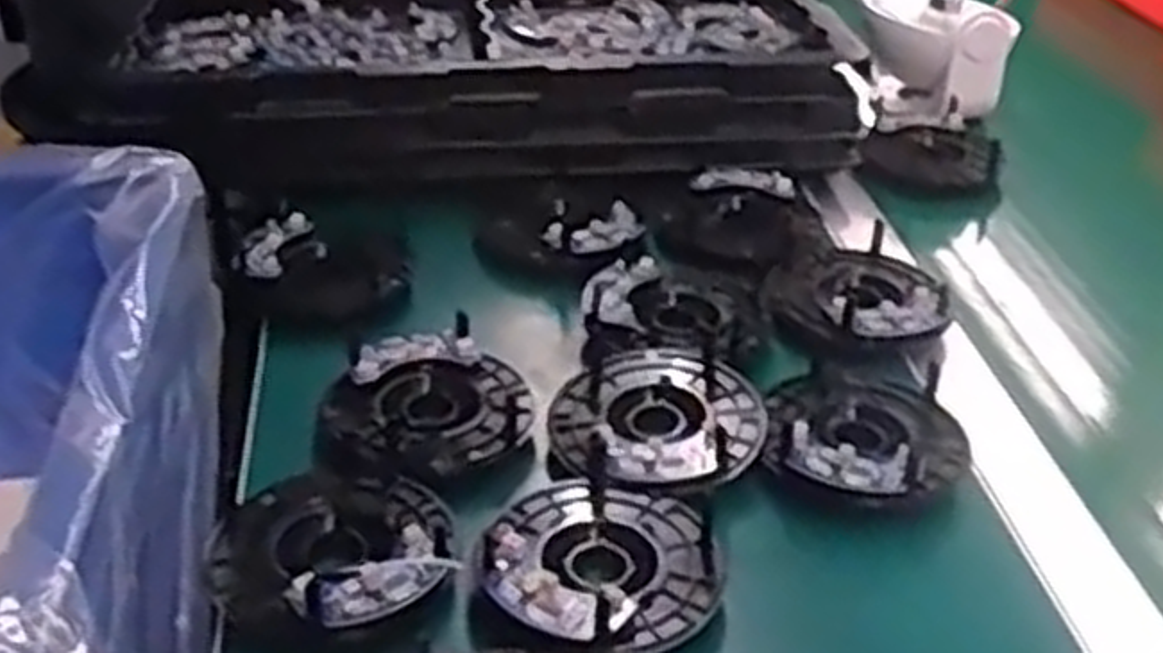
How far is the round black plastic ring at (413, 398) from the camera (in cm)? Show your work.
Endpoints: (318, 407), (534, 407)
Real size: about 10.6 cm
Apparent size = 534 - 318 = 216 px
Focal length: about 1360 px
Depth = focal length * real size / apparent size = 1360 * 10.6 / 216 = 66.7 cm
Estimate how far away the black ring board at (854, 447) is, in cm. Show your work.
Endpoints: (770, 420), (970, 467)
Real size: about 10.0 cm
Apparent size = sqrt((970 - 770)^2 + (467 - 420)^2) = 205 px
Depth = focal length * real size / apparent size = 1360 * 10.0 / 205 = 66.3 cm
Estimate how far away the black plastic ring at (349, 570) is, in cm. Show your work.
Endpoints: (209, 563), (458, 564)
Real size: about 10.5 cm
Apparent size = sqrt((458 - 209)^2 + (564 - 563)^2) = 249 px
Depth = focal length * real size / apparent size = 1360 * 10.5 / 249 = 57.3 cm
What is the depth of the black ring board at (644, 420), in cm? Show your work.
Endpoints: (549, 406), (768, 433)
Real size: about 10.8 cm
Apparent size = sqrt((768 - 549)^2 + (433 - 406)^2) = 221 px
Depth = focal length * real size / apparent size = 1360 * 10.8 / 221 = 66.5 cm
